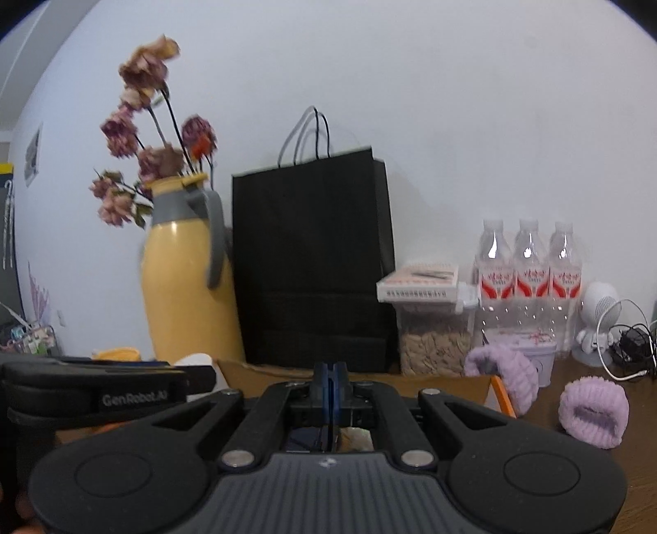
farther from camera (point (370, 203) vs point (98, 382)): Point (370, 203)
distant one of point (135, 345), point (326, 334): Point (135, 345)
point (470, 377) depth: 267 millimetres
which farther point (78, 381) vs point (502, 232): Point (502, 232)
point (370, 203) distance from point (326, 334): 199 millimetres
